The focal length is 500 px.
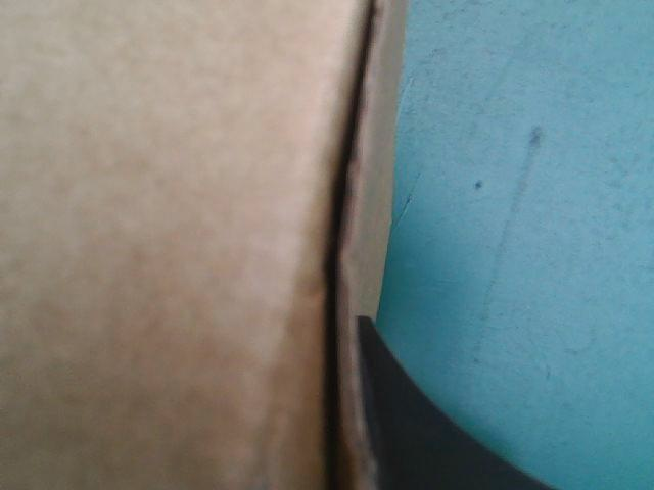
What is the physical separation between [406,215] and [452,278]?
0.135 ft

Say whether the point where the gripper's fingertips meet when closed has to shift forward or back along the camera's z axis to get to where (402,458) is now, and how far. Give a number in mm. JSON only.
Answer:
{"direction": "back", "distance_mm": 57}

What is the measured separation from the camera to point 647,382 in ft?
0.83

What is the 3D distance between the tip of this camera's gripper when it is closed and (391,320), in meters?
0.16

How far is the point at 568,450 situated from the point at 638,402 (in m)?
0.04

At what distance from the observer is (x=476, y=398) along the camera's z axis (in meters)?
0.27

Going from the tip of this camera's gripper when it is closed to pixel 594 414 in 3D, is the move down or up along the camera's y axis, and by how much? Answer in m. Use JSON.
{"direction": "down", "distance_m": 0.065}

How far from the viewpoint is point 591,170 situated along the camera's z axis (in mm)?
259

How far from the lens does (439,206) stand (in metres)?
0.27

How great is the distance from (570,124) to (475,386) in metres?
0.14

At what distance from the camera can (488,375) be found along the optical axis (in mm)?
265

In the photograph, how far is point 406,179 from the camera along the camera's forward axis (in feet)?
0.90

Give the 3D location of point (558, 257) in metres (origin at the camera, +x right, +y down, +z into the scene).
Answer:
(0.119, 0.019, 0.260)

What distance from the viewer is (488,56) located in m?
0.27

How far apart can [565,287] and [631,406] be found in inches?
2.60

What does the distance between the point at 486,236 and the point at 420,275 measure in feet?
0.13

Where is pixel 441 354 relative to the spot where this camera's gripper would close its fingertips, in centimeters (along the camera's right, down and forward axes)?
(6.0, 3.9, 14.7)

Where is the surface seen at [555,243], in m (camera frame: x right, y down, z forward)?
(0.118, 0.012, 0.261)

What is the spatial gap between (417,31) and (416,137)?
0.189ft

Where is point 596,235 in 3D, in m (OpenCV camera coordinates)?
(0.137, 0.007, 0.258)

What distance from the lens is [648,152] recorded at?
25.5 cm

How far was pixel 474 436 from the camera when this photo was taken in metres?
0.27
